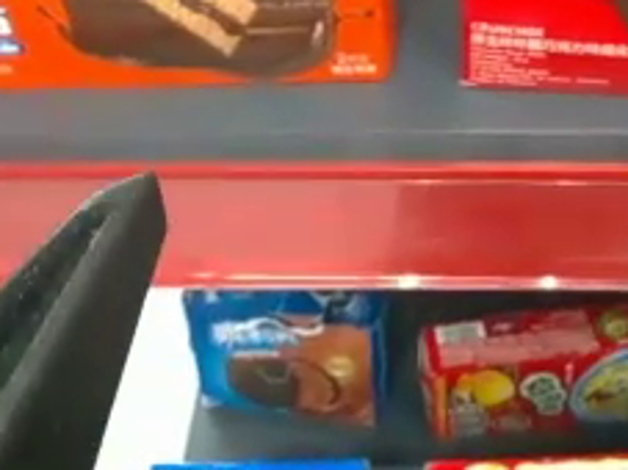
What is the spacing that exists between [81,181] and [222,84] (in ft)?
0.169

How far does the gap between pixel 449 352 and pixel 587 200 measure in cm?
33.5

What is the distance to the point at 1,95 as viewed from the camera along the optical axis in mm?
300

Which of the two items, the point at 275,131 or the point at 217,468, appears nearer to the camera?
the point at 275,131

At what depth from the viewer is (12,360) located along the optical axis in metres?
0.099

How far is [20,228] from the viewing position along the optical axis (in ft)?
0.959

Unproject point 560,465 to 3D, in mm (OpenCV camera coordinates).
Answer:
(151, 140, 531)

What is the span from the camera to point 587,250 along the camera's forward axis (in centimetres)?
26.6

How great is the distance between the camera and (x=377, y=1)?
26.1cm

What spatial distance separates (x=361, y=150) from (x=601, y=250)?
78 mm

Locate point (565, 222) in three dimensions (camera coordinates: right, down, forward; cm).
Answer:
(7.6, -0.4, 26.3)

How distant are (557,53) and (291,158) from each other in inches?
3.32

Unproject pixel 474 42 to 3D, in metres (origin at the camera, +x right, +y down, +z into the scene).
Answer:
(0.048, -0.057, 0.265)

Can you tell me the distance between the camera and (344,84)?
0.929 ft

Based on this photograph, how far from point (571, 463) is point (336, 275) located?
1.040ft

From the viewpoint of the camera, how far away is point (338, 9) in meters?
0.265

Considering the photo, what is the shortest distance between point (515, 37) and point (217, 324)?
398mm

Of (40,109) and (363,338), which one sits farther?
(363,338)

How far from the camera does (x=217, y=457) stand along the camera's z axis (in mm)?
643

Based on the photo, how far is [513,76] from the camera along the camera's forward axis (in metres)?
0.270
